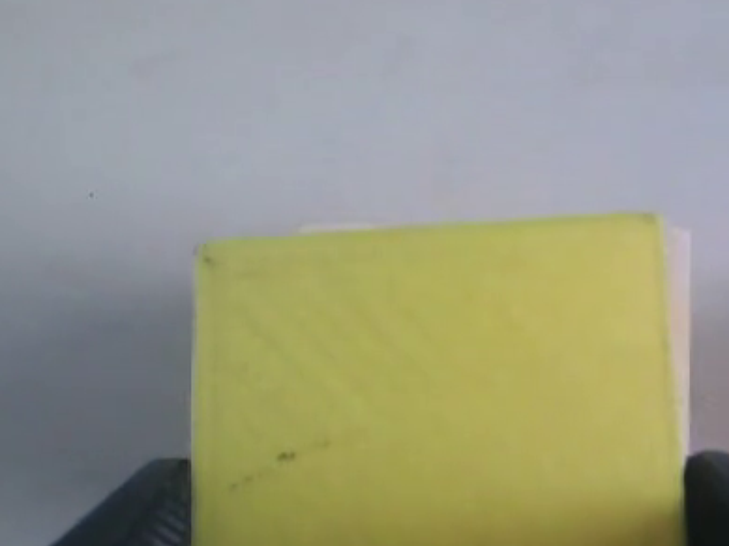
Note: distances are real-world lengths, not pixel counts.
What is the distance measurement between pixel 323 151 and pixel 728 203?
11.7cm

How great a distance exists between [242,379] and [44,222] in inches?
8.13

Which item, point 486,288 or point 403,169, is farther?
point 403,169

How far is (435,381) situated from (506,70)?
17.3 centimetres

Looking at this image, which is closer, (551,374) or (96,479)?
(551,374)

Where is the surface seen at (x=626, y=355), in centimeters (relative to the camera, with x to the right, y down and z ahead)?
(3.1, 1.0, 10.6)

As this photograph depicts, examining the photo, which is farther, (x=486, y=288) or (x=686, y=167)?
(x=686, y=167)

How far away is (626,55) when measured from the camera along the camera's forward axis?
255mm

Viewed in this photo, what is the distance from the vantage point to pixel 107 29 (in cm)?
30.4

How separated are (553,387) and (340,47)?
7.60 inches

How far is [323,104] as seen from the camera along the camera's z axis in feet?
0.917

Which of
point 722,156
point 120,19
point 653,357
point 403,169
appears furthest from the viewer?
point 120,19

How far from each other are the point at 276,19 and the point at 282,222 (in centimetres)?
6.4

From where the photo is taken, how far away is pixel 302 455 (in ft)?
0.369

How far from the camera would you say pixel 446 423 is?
110 millimetres

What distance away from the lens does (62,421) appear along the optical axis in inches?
11.42

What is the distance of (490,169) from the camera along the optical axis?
0.262 meters

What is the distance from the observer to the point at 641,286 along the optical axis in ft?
0.351

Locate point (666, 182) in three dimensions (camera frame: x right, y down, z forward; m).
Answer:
(0.082, -0.025, 0.248)

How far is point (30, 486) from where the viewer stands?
0.952 feet

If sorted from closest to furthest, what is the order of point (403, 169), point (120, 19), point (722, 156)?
point (722, 156) → point (403, 169) → point (120, 19)

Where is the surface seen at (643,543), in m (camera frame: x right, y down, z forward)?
(0.032, 0.030, 0.103)

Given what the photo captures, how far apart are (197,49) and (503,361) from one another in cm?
21.2
